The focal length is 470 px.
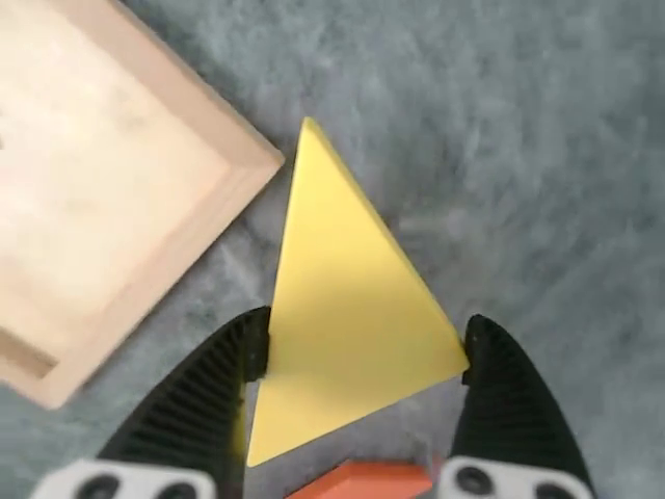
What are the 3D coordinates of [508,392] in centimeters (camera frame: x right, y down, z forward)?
(3.3, 2.9, 9.6)

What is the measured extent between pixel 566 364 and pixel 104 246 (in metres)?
0.161

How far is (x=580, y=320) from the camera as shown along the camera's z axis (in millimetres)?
162

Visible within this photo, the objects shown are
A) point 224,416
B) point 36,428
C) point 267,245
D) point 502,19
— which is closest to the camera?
point 224,416

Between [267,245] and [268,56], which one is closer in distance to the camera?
[268,56]

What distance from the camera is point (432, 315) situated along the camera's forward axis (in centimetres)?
11.1

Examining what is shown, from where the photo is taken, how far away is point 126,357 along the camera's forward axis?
0.540 feet

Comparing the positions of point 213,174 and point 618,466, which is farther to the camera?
point 618,466

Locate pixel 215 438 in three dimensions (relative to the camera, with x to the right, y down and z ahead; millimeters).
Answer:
(-23, 33, 83)

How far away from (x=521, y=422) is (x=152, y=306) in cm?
10.9

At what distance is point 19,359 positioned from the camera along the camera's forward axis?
0.509 ft

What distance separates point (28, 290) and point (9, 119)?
54 mm

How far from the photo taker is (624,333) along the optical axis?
0.164 metres

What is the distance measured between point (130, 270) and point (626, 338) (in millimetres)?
169

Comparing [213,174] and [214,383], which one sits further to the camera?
[213,174]

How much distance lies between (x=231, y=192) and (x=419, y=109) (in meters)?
0.058

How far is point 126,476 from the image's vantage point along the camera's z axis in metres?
0.073

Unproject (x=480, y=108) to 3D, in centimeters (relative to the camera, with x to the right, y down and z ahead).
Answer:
(3.8, -4.0, 13.2)

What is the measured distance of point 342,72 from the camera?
0.417 feet

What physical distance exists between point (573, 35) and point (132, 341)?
16.5 cm

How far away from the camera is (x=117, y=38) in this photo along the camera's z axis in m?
0.113

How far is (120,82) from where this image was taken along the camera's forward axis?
4.88 inches

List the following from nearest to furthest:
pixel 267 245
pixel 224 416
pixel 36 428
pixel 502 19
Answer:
pixel 224 416
pixel 502 19
pixel 267 245
pixel 36 428
